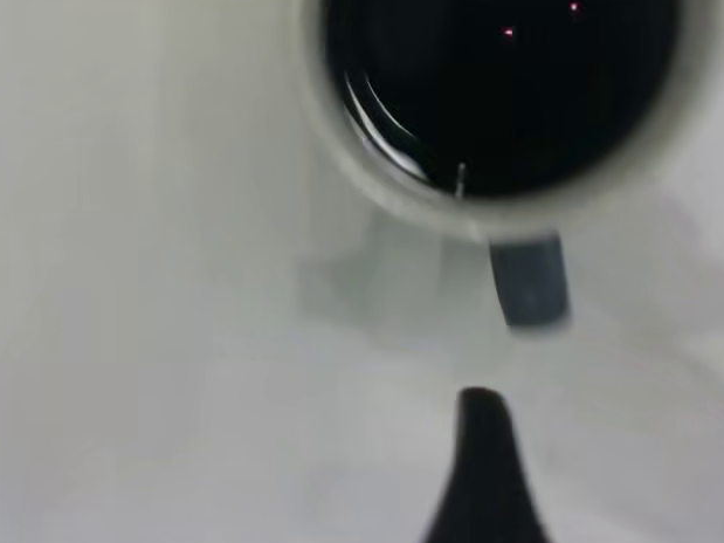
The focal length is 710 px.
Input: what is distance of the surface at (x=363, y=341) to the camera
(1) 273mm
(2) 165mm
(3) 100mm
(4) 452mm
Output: (1)
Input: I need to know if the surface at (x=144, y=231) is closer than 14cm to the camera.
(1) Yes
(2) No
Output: (2)
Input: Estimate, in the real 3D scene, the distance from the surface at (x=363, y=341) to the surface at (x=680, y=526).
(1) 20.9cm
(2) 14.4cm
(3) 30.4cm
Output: (2)
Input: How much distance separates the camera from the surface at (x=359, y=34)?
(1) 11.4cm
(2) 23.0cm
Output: (2)
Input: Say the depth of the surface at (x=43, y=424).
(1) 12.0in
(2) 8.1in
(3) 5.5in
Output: (1)
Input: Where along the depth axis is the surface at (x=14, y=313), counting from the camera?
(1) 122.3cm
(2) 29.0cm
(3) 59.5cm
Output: (2)
